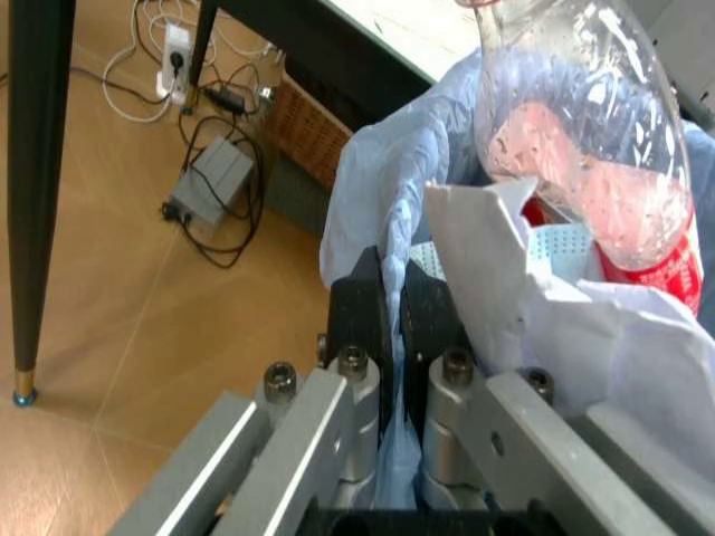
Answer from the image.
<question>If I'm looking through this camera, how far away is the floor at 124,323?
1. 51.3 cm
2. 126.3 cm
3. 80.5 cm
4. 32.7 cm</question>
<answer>3. 80.5 cm</answer>
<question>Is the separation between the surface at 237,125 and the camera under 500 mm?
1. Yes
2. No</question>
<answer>2. No</answer>
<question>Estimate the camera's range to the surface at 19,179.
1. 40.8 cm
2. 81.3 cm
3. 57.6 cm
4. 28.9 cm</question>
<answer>1. 40.8 cm</answer>
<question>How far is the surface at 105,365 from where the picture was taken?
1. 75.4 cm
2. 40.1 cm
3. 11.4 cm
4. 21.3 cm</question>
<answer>1. 75.4 cm</answer>
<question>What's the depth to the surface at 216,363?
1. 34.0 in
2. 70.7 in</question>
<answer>1. 34.0 in</answer>
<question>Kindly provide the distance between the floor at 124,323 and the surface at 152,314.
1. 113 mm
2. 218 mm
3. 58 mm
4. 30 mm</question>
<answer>3. 58 mm</answer>
